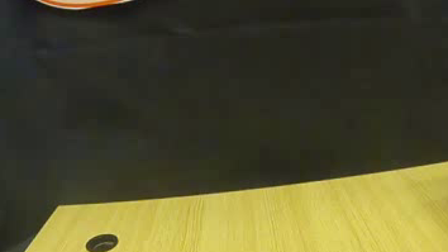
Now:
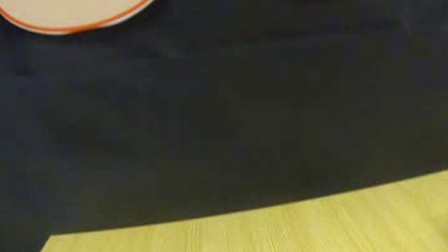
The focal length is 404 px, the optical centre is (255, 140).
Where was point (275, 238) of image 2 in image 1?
[274, 217]
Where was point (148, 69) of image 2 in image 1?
[159, 45]
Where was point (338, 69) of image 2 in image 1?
[343, 53]
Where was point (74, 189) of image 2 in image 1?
[82, 160]
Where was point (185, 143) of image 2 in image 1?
[191, 119]
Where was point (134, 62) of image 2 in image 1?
[146, 39]
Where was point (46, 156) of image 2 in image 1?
[57, 126]
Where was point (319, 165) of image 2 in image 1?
[322, 148]
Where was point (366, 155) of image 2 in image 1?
[369, 140]
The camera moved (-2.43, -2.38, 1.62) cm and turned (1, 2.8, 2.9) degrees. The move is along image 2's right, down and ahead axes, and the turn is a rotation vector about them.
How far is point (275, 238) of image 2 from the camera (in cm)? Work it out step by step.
In image 1: (274, 217)
Lens distortion: too large to triangulate
Estimated depth ≈ 59.7 cm
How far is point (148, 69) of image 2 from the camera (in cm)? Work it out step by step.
In image 1: (159, 45)
Lens distortion: too large to triangulate
Estimated depth ≈ 49.9 cm
